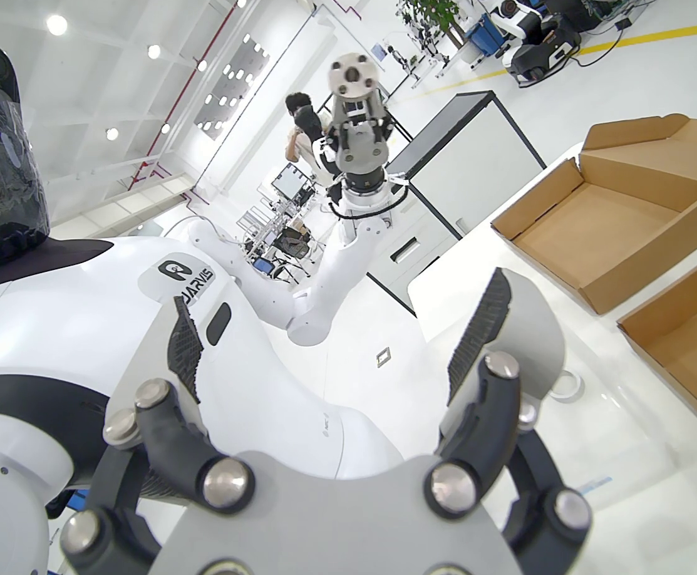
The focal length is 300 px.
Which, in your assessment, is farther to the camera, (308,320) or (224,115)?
(224,115)

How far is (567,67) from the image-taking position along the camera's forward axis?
8.737ft

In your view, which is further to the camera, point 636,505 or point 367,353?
point 367,353

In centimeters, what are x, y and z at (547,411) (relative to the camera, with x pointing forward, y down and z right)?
(42.7, 18.0, 28.3)

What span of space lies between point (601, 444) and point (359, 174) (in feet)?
1.558

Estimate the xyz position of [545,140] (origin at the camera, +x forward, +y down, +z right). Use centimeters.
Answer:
(217.4, -109.1, 145.8)

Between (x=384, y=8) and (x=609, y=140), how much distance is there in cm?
506.0

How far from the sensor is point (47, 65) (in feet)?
9.596

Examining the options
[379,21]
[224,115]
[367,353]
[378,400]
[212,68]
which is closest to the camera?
[378,400]

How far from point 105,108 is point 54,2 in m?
1.485

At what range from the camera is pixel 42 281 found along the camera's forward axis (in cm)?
26.9

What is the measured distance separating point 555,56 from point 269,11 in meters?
4.219

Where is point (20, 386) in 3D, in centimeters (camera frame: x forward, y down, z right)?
(21.9, 7.9, -26.0)

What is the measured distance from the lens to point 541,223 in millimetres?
671

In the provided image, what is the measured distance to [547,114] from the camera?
7.878 feet

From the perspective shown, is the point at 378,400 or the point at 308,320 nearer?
the point at 308,320

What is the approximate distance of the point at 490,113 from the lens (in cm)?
92.9

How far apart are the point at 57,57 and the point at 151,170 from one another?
2369 mm

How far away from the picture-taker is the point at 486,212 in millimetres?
1123

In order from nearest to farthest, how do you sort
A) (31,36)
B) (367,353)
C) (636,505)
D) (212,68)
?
(636,505) → (367,353) → (31,36) → (212,68)

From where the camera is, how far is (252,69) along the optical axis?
4853mm

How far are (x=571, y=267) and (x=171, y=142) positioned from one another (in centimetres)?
648.6

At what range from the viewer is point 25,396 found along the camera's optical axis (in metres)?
0.220
